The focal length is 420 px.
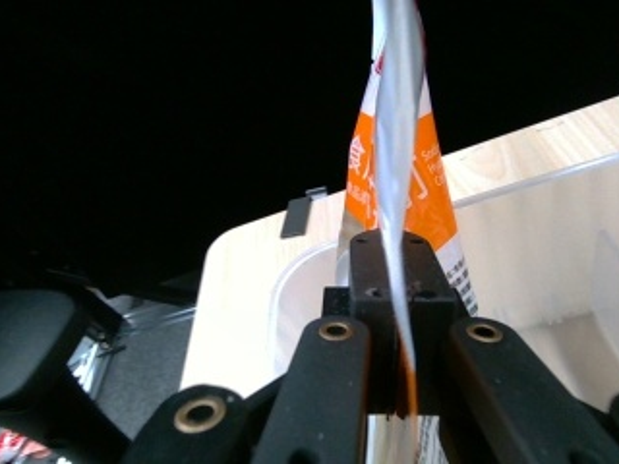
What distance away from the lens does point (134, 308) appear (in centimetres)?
147.7

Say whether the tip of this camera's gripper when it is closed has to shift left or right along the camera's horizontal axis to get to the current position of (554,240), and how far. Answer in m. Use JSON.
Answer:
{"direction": "right", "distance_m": 0.093}

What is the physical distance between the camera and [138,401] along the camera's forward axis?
46.97 inches

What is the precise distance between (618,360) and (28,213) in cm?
115.0

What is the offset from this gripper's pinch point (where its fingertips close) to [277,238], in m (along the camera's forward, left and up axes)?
(0.245, 0.044, 0.003)

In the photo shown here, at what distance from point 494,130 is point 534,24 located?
21.8 cm

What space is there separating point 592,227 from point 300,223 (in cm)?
22.3

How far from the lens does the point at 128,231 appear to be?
106.0 cm

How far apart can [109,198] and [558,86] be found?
1.00 metres

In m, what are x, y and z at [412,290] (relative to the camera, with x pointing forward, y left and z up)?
(0.079, -0.020, -0.011)

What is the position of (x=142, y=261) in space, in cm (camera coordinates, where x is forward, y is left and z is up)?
(113.6, 43.5, -7.8)

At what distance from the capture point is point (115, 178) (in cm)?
95.3

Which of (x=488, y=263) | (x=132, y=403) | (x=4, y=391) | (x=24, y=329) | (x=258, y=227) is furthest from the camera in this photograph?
(x=132, y=403)

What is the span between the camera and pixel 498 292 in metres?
0.21

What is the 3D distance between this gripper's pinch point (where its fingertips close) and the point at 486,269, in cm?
10.7

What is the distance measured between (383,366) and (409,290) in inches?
0.59

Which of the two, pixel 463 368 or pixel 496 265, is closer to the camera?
pixel 463 368

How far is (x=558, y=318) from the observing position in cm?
21.3

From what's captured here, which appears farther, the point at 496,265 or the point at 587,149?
the point at 587,149

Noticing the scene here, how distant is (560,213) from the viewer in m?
0.17

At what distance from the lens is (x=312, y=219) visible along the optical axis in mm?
356

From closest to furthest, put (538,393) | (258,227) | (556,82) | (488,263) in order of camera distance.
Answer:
(538,393) < (488,263) < (258,227) < (556,82)

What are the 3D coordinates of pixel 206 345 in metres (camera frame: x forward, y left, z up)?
(0.307, 0.073, -0.081)

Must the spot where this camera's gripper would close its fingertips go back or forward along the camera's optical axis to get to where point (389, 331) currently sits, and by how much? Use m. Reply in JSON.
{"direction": "back", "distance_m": 0.033}

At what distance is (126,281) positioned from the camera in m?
1.18

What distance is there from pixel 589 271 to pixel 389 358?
0.17 metres

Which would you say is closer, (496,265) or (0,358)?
(496,265)
